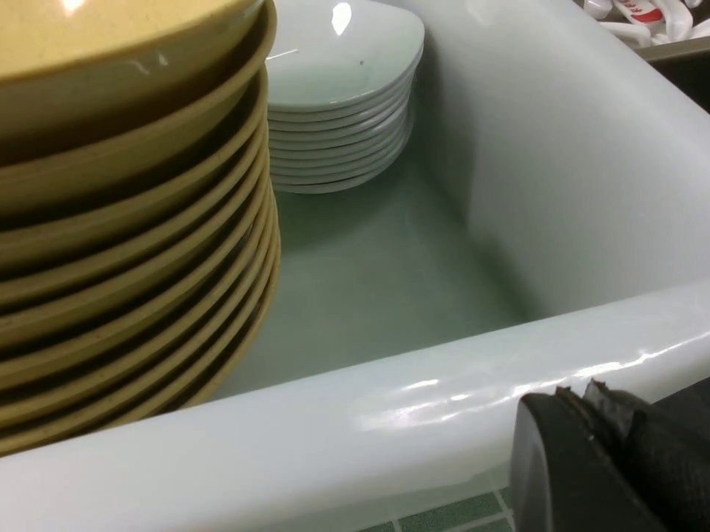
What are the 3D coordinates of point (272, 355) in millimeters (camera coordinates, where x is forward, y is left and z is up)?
(358, 45, -48)

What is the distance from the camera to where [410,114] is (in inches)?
17.44

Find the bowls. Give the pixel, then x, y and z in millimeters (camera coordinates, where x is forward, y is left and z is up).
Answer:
[52,243], at (161, 75, 6)

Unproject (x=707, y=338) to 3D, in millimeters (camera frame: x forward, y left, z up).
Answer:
(188, -96, -20)

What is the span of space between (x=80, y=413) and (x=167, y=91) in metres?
0.100

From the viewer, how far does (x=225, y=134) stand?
0.201 m

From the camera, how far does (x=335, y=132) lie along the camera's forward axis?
0.370m

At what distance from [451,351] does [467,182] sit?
246 millimetres

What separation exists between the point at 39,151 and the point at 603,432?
0.128m

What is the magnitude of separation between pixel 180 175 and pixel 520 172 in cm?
21.8

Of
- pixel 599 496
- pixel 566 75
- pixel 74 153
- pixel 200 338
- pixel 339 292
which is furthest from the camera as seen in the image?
pixel 339 292

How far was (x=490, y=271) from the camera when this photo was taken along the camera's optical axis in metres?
0.397

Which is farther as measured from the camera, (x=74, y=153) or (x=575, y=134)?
(x=575, y=134)

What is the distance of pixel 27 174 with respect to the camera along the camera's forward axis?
0.144m

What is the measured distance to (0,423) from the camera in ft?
0.607

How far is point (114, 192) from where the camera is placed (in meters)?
0.169

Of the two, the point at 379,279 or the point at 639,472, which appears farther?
the point at 379,279

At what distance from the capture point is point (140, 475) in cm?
15.6
